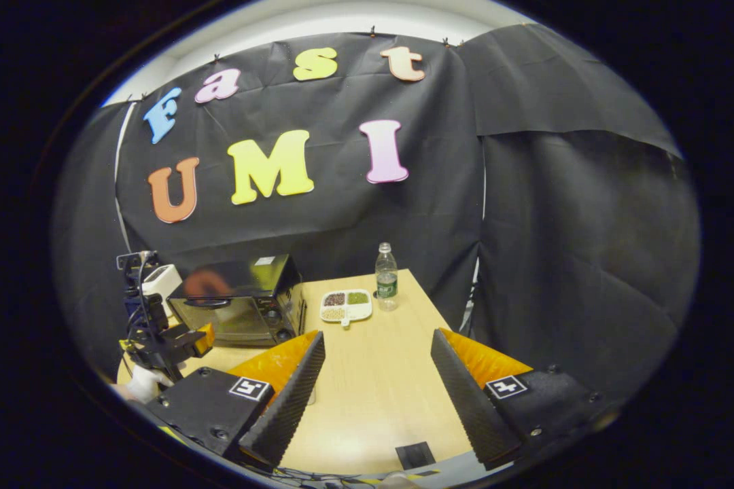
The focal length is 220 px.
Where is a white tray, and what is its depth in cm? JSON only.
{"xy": [359, 311], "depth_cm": 61.4}
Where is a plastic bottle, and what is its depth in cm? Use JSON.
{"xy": [386, 265], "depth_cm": 57.2}
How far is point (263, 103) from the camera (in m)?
0.616
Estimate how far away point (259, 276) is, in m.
0.490
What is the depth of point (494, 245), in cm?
84.2
